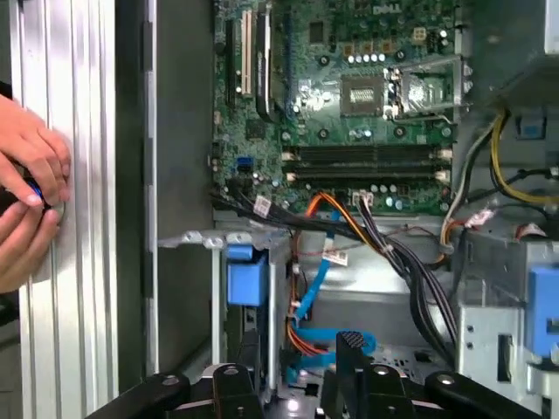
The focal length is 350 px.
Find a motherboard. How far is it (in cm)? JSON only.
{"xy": [336, 92], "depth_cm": 35.3}
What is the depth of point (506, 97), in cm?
26.8
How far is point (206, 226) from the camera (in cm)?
36.4
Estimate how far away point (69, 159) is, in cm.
43.8
